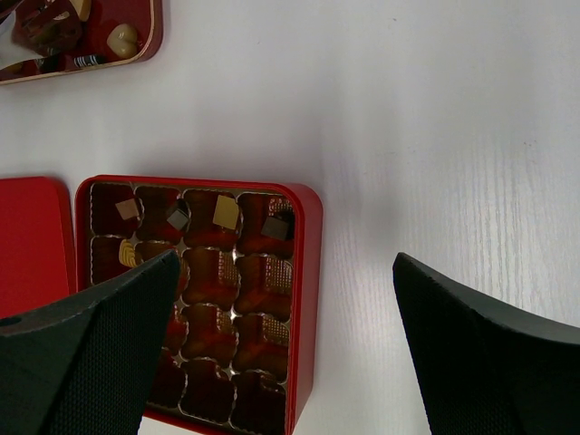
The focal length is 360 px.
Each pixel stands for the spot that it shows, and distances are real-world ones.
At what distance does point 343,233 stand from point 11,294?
0.37 meters

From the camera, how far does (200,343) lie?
27.8 centimetres

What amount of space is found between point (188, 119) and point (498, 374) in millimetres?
286

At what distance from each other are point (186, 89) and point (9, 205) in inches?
9.25

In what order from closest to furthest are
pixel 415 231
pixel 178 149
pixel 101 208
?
pixel 415 231 < pixel 101 208 < pixel 178 149

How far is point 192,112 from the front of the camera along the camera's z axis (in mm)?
299

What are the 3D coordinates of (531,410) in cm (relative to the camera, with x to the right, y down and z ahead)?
(4.6, 3.7, 6.7)

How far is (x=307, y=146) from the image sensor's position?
271 millimetres

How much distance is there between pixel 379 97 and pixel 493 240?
4.94 inches

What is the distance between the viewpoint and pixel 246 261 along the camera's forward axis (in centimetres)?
25.7

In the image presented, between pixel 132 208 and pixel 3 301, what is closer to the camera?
pixel 132 208

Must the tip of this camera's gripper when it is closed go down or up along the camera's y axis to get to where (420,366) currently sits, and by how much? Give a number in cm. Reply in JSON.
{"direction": "down", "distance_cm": 3.3}

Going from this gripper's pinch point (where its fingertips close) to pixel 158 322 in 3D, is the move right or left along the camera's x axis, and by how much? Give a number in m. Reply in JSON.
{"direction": "left", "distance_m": 0.045}

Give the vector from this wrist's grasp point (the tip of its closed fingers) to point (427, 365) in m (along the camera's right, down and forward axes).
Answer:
(0.047, 0.030, -0.036)

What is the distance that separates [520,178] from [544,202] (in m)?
0.02

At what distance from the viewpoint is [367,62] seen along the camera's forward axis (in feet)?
0.83

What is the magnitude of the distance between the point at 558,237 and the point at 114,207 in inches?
12.66

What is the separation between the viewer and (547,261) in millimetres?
228

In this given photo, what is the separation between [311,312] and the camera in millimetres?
257

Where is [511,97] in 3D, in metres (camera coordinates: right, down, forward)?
(0.142, -0.077, 0.226)

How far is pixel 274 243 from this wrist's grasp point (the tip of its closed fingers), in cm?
11.4

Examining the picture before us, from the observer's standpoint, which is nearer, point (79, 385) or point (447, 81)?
point (79, 385)

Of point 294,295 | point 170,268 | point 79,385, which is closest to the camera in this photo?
point 79,385

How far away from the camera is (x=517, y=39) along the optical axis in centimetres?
22.2

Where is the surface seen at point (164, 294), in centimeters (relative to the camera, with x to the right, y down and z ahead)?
(-4.8, 2.9, 13.3)

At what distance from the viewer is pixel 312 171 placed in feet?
0.89

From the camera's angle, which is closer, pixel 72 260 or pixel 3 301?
pixel 72 260
